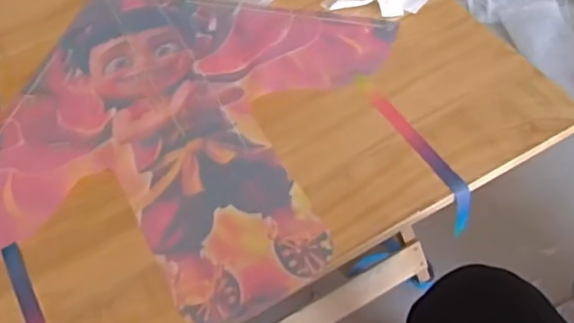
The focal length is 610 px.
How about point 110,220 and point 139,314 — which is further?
point 110,220

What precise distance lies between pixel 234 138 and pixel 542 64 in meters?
0.950

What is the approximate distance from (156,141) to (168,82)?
0.104m

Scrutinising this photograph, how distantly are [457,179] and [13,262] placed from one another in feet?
1.798

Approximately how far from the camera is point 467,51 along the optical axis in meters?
0.879

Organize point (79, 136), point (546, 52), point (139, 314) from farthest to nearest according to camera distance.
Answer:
point (546, 52)
point (79, 136)
point (139, 314)

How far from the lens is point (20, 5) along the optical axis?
1.020 m

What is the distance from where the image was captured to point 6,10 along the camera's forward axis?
1013mm

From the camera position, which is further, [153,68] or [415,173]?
[153,68]

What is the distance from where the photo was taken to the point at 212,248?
0.731 meters

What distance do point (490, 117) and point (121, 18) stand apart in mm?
593

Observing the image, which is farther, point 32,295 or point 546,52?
point 546,52

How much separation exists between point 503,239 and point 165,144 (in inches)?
31.95

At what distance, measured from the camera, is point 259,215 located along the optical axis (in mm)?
751

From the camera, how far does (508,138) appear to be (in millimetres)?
775

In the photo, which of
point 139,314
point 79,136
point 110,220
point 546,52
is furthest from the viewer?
point 546,52

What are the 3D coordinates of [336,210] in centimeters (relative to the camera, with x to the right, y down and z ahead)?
(5.9, 5.9, 73.4)

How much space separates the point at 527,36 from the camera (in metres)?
1.516

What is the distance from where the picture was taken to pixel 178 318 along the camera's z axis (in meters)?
0.686

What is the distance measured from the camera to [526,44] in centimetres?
149.6

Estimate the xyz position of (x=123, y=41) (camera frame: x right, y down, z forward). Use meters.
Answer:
(-0.256, -0.187, 0.957)

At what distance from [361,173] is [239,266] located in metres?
0.190

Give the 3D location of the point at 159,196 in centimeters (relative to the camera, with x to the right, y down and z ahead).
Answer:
(-16.2, 4.4, 78.4)
